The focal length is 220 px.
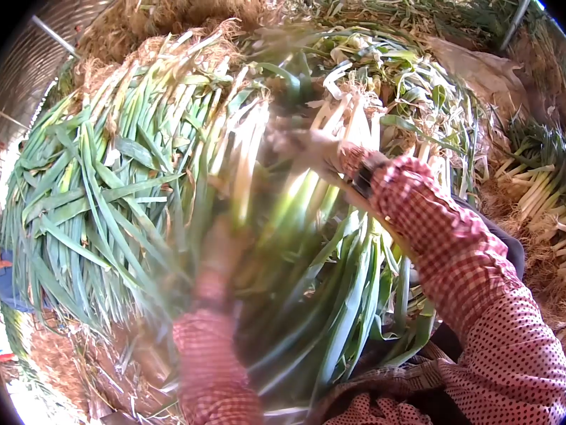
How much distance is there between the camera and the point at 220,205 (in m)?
0.500

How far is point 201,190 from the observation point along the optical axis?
1.514 feet

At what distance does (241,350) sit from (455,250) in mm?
382

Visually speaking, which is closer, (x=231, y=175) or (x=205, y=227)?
(x=205, y=227)

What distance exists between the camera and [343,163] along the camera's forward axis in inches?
11.62

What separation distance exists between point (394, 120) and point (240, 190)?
1.272ft

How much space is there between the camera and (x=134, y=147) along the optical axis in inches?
15.64

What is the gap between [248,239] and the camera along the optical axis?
0.404 metres

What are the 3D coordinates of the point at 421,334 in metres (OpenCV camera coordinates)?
(0.252, 0.220, 0.292)

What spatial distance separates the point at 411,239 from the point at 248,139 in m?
0.419

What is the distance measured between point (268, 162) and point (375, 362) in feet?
2.020

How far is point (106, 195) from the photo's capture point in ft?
1.177

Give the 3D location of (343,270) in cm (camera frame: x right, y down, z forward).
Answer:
(10.1, 9.7, 34.3)

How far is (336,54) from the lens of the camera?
62.8cm

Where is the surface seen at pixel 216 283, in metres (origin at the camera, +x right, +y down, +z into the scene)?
(-0.108, 0.112, 0.326)

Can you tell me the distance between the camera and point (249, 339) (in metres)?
0.347

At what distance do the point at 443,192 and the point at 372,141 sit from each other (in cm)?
26.0

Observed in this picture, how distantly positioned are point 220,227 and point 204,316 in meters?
0.168

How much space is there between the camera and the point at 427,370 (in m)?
0.174
